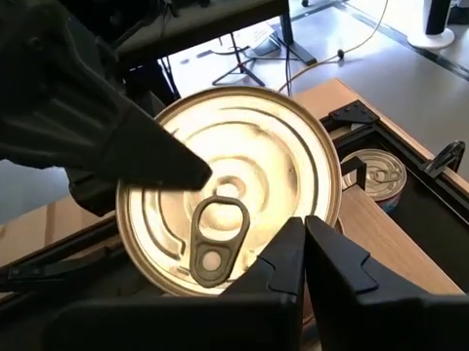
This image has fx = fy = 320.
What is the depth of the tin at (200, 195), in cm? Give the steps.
Actual size ≈ 9.1 cm
Edges: (124, 242), (319, 123)
Size in the image = sqrt((319 - 124)^2 + (242 - 123)^2) = 228 px
Distance from the camera = focal length * actual size / size in the image = 320 * 9.1 / 228 = 12.8 cm
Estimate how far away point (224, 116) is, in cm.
13.3
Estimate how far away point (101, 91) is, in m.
0.114
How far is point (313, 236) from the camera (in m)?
0.087
